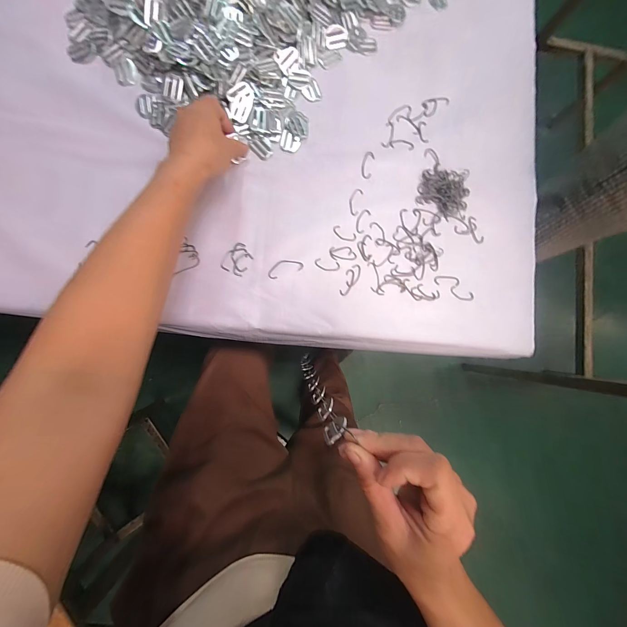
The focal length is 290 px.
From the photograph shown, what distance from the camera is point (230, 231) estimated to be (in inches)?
14.51

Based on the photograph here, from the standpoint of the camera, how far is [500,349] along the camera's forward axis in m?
0.397

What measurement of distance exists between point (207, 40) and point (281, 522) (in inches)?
24.22

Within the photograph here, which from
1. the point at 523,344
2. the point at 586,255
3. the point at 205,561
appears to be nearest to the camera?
the point at 205,561

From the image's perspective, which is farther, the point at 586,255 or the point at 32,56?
the point at 586,255

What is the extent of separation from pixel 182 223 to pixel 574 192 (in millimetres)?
766

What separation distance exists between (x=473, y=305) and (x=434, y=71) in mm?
350

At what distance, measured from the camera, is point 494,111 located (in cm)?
42.4

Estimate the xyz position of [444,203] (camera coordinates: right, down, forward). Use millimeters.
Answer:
(180, -151, 396)

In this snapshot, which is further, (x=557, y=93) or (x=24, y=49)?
(x=557, y=93)

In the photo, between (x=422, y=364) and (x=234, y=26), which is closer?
(x=234, y=26)

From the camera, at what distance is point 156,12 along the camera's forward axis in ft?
1.181

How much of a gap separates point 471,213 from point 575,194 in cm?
39.0

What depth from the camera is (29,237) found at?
1.148ft

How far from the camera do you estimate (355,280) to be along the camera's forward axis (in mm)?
380

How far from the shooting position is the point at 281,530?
0.369m

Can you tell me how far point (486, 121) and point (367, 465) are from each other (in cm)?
49.5

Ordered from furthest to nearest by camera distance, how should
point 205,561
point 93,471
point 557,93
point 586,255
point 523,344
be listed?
1. point 557,93
2. point 586,255
3. point 523,344
4. point 205,561
5. point 93,471

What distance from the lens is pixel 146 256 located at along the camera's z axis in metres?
0.238

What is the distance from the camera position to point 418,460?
174 millimetres

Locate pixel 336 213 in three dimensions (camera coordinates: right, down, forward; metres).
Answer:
(0.031, -0.135, 0.386)

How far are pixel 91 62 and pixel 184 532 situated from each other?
607mm

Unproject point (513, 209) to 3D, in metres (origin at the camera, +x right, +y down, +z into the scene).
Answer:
(0.285, -0.148, 0.409)
